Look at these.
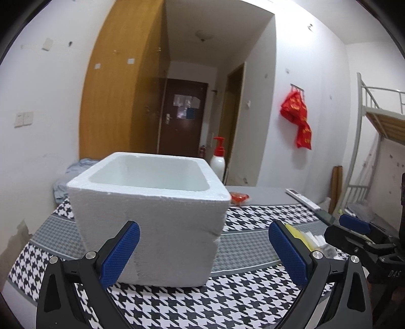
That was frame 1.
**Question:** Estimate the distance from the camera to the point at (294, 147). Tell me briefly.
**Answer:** The depth of the point at (294, 147) is 1459 mm.

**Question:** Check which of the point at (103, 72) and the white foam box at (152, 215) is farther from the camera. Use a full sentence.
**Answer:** Of the two, the point at (103, 72) and the white foam box at (152, 215), the farther is the point at (103, 72).

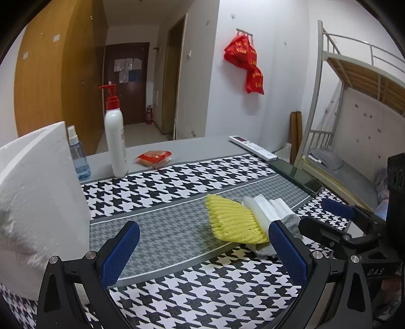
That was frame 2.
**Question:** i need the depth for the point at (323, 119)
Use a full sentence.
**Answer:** Relative to the camera, the point at (323, 119) sits at a depth of 1578 mm.

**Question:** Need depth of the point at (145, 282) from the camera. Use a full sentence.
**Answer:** The camera is separated from the point at (145, 282) by 143 mm.

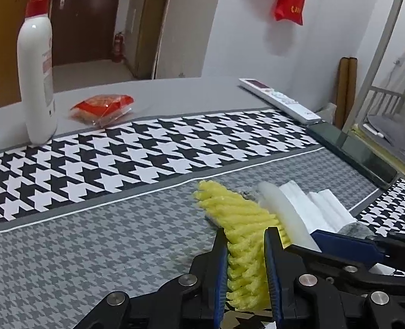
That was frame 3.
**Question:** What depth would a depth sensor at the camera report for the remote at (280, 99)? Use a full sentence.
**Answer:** Relative to the camera, the remote at (280, 99) sits at a depth of 413 mm.

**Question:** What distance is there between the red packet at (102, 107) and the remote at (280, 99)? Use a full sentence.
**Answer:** The actual distance between the red packet at (102, 107) and the remote at (280, 99) is close to 305 mm.

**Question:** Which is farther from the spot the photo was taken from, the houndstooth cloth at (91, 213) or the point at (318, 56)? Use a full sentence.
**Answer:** Of the houndstooth cloth at (91, 213) and the point at (318, 56), the one farther from the camera is the point at (318, 56).

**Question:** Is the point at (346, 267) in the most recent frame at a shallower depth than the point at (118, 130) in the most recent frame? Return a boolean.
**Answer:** true

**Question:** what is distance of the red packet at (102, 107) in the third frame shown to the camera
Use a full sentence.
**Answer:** The depth of the red packet at (102, 107) in the third frame shown is 281 mm.

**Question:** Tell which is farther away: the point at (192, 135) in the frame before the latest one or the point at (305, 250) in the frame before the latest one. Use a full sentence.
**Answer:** In terms of distance to the camera, between the point at (192, 135) in the frame before the latest one and the point at (305, 250) in the frame before the latest one the larger belongs to the point at (192, 135) in the frame before the latest one.

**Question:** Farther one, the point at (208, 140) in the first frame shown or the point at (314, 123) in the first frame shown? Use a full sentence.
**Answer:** Between the point at (208, 140) in the first frame shown and the point at (314, 123) in the first frame shown, the greater distance from the camera belongs to the point at (208, 140) in the first frame shown.

